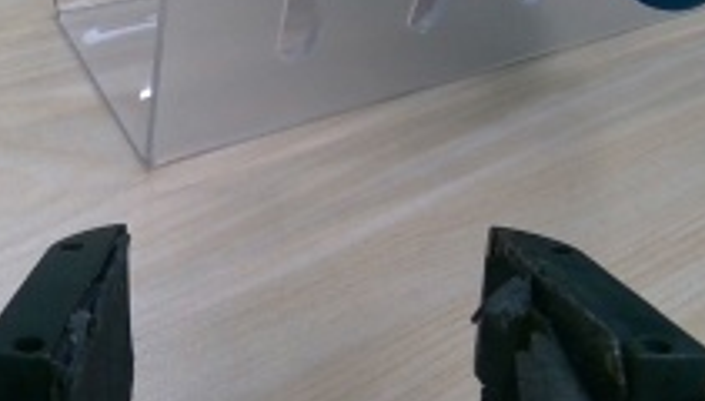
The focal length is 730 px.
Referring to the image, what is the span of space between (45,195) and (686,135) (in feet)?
0.636

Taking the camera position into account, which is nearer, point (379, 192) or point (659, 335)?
point (659, 335)

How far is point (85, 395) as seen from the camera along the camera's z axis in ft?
0.242

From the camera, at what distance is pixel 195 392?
0.467 feet

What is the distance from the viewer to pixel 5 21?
19.5 centimetres

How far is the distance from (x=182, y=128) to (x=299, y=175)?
0.033 meters

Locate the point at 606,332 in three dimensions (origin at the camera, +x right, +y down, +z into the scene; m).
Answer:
(0.026, 0.014, 0.080)

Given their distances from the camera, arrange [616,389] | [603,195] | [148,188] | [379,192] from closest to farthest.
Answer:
[616,389], [148,188], [379,192], [603,195]

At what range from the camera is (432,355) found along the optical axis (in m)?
0.164

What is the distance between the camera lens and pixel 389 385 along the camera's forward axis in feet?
0.512

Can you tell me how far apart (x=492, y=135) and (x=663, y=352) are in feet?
0.482

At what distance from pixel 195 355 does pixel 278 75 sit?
0.234ft

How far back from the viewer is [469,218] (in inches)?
7.70

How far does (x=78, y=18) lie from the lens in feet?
0.664

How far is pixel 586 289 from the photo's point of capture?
89 millimetres

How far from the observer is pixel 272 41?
0.546 ft

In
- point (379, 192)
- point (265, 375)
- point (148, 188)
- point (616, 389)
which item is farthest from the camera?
point (379, 192)

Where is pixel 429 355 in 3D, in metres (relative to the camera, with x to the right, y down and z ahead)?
(0.017, 0.035, 0.164)

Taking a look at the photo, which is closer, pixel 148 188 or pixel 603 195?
pixel 148 188

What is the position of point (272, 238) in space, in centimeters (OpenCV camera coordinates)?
(-2.0, 0.9, 17.3)

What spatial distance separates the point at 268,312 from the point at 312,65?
2.49 inches

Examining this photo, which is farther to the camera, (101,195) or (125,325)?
(101,195)

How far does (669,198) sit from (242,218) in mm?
126
